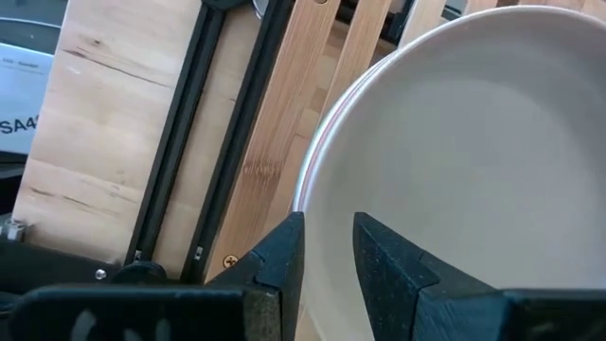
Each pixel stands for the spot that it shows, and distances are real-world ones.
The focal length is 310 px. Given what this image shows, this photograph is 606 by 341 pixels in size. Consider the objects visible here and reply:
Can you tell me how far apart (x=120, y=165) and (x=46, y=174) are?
0.069 metres

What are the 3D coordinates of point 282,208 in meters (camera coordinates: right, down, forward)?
(-0.012, 0.018, 0.159)

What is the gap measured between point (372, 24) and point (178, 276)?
29.6 cm

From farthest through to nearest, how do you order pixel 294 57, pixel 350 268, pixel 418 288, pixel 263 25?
pixel 263 25, pixel 294 57, pixel 350 268, pixel 418 288

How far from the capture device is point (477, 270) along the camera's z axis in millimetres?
141

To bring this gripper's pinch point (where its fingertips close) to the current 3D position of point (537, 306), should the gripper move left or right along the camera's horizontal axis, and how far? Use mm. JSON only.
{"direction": "right", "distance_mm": 18}

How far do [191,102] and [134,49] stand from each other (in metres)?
0.072

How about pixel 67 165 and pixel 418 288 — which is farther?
pixel 67 165

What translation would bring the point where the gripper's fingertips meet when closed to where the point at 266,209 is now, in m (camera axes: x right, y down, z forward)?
(-0.030, 0.000, 0.049)

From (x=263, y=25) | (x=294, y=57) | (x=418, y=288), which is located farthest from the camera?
(x=263, y=25)

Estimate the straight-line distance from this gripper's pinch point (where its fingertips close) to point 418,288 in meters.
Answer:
0.051

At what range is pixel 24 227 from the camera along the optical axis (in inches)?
11.54

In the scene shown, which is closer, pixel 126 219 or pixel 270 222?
pixel 270 222

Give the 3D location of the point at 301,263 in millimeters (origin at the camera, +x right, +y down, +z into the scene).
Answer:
(-1, 25, 87)

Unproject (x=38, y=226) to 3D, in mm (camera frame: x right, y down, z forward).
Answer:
(-262, 52, 298)

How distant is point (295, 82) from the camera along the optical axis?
0.498ft

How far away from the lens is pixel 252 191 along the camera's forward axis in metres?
0.156

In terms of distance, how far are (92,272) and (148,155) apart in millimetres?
122

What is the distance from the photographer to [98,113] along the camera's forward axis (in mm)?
291

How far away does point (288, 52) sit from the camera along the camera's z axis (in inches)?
5.89

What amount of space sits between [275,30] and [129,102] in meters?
0.157

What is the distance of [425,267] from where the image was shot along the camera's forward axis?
0.221ft

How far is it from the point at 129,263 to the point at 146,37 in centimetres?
22.0

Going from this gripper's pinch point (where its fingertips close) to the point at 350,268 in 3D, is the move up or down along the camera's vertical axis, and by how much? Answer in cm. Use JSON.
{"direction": "down", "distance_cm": 2.0}

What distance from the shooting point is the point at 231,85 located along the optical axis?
30.4cm

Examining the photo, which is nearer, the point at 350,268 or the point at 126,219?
the point at 350,268

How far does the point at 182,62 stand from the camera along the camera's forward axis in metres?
0.295
